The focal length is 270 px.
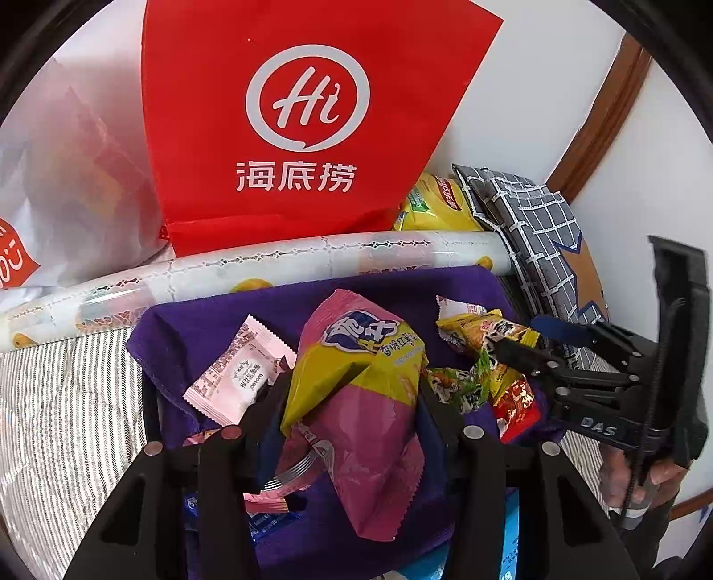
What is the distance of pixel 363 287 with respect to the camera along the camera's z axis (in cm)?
22.7

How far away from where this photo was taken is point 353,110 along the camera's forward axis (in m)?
0.156

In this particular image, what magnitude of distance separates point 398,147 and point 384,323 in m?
0.159

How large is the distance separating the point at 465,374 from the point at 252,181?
21.8 cm

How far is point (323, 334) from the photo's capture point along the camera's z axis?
4.18 inches

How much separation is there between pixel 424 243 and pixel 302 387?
0.200m

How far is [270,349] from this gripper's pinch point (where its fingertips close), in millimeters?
81

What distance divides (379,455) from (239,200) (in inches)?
8.04

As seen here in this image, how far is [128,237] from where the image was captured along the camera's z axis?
17.7cm

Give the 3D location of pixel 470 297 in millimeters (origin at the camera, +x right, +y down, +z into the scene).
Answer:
(125, -12, 269)

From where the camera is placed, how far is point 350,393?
87 millimetres

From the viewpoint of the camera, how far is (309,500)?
14.9 cm

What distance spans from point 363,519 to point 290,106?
228 mm

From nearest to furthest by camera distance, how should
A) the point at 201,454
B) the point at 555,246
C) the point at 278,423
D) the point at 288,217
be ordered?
the point at 201,454 < the point at 278,423 < the point at 288,217 < the point at 555,246

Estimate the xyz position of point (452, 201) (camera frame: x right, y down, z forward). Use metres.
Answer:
(0.137, -0.146, 0.335)

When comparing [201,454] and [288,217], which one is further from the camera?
[288,217]

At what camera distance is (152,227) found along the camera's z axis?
20.8 centimetres

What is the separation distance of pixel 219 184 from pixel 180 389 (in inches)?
6.04

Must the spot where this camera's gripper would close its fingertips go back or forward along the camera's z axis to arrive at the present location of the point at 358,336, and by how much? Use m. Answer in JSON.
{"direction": "back", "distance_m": 0.027}

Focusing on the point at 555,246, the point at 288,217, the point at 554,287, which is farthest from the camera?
the point at 555,246

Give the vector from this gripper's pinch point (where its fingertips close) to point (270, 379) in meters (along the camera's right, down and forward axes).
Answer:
(-0.054, 0.012, 0.042)

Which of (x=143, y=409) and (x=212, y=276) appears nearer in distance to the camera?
(x=143, y=409)

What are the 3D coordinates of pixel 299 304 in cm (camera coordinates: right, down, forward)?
(-4.1, -0.4, 21.0)

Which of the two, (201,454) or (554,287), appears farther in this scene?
(554,287)

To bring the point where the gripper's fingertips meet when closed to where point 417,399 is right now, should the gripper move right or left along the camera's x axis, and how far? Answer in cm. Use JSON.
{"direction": "right", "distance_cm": 2.4}

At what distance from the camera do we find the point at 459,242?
0.270 metres

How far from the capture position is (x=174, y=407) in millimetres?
147
